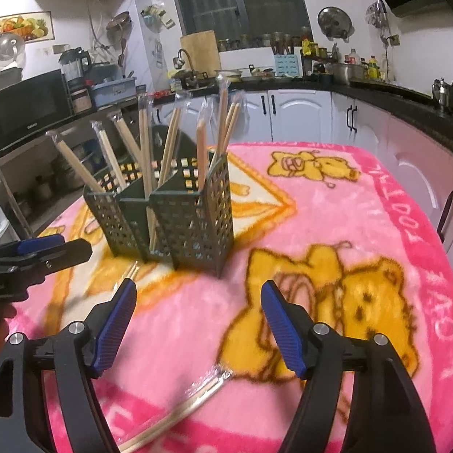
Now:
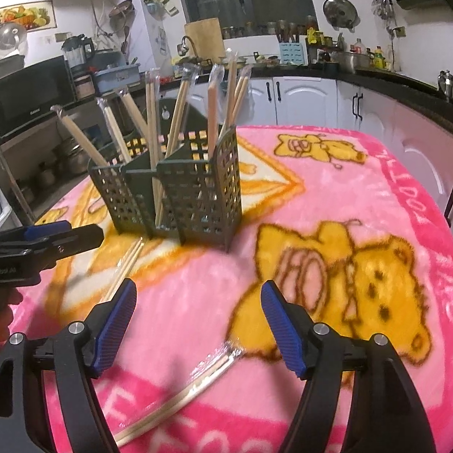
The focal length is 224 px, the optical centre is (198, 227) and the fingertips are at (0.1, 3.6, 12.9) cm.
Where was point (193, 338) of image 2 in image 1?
[186, 361]
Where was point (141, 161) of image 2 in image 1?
[135, 189]
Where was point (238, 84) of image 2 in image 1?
[230, 111]
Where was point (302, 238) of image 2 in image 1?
[292, 262]
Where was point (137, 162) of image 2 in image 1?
[131, 190]
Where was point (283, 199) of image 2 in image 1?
[275, 222]
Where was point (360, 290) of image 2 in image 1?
[348, 313]
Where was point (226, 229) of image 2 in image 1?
[217, 256]
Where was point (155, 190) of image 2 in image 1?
[149, 218]
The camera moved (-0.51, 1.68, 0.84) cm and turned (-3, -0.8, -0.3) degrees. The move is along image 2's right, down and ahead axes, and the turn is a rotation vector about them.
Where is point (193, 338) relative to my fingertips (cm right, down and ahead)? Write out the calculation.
In image 1: (186, 361)
Lens distortion: too large to triangulate
Depth ≈ 17.4 cm
Right of the camera ≈ -0.4 cm
Down from the camera ≈ 9.5 cm
From the fingertips = (right, down, depth) - fingertips = (-0.4, 9.5, 17.4) - (0.1, 3.6, 12.9) = (-0.5, 5.9, 4.5) cm
Would the fingertips close on that exact spot? no
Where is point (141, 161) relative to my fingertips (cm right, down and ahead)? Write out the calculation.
In image 1: (135, 189)
Lens distortion: too large to triangulate
Depth ≈ 25.2 cm
Right of the camera ≈ -6.8 cm
Down from the camera ≈ -7.8 cm
From the fingertips = (right, down, depth) - fingertips = (-6.8, -7.8, 25.2) - (0.1, 3.6, 12.9) = (-6.9, -11.4, 12.3) cm
Would the fingertips close on that exact spot? no
